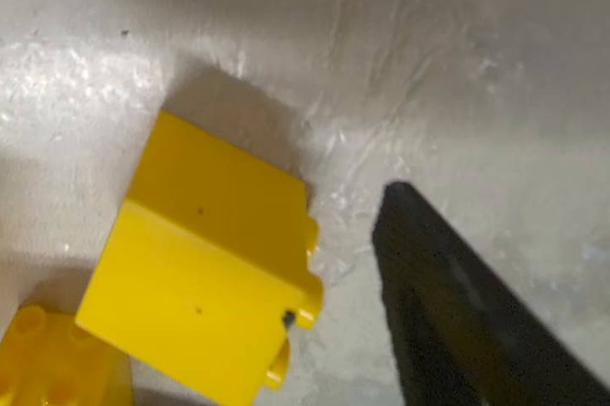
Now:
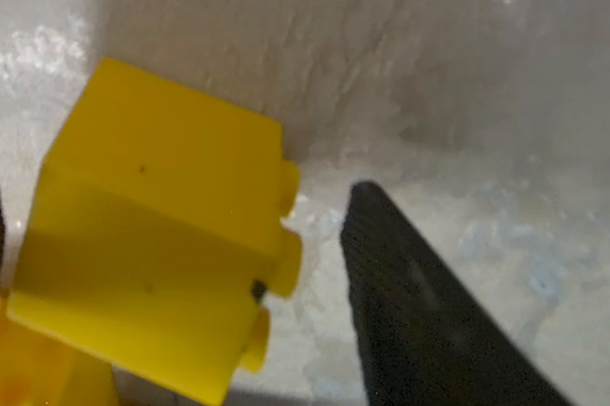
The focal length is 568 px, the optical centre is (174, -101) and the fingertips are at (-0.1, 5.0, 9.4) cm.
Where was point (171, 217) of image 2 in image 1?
[225, 252]
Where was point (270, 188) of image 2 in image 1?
[300, 235]
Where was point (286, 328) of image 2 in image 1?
[291, 361]
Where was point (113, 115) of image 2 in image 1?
[174, 163]
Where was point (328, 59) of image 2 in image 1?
[349, 133]
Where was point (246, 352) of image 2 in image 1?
[271, 371]
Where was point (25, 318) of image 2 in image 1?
[92, 327]
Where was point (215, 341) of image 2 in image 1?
[249, 359]
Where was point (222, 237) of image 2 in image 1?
[261, 271]
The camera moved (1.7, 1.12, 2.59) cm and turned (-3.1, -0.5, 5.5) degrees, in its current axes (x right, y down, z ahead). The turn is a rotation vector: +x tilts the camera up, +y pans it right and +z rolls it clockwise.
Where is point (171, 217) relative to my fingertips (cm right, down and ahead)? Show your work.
Same point in image 1: (225, 252)
Lens distortion: small
Without the rotation = (225, 252) rotated by (3.1, 0.5, -5.5) degrees = (260, 205)
Disparity in x = 260 − 171 = 89 px
Pixels from centre = 260 − 174 = 86 px
Depth = (focal length × move right − pixels from centre × move ahead) ÷ disparity = (568 × 1.7 − 86 × 2.59) ÷ 89 = (965.6 − 222.74) ÷ 89 = 742.86 ÷ 89 = 8.3 cm
Right of the camera ≈ -0.1 cm
Down from the camera ≈ 4.4 cm
From the fingertips = (right, down, depth) − fingertips = (-0.1, 4.4, 8.3) − (-0.1, 5.0, 9.4) = (0.0, -0.6, -1.1) cm
Is that point where the fingertips would close? maybe
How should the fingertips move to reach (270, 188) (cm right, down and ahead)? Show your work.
Same point in image 1: (300, 235)
Lens distortion: small
Without the rotation = (300, 235) rotated by (3.1, 0.5, -5.5) degrees = (331, 182)
Disparity in x = 331 − 270 = 61 px
Pixels from centre = 331 − 174 = 157 px
Depth = (focal length × move right − pixels from centre × move ahead) ÷ disparity = (568 × 1.7 − 157 × 2.59) ÷ 61 = (965.6 − 406.63) ÷ 61 = 558.97 ÷ 61 = 9.2 cm
Right of the camera ≈ 1.5 cm
Down from the camera ≈ 4.4 cm
From the fingertips = (right, down, depth) − fingertips = (1.5, 4.4, 9.2) − (-0.1, 5.0, 9.4) = (1.6, -0.6, -0.2) cm
Is that point where the fingertips would close? yes
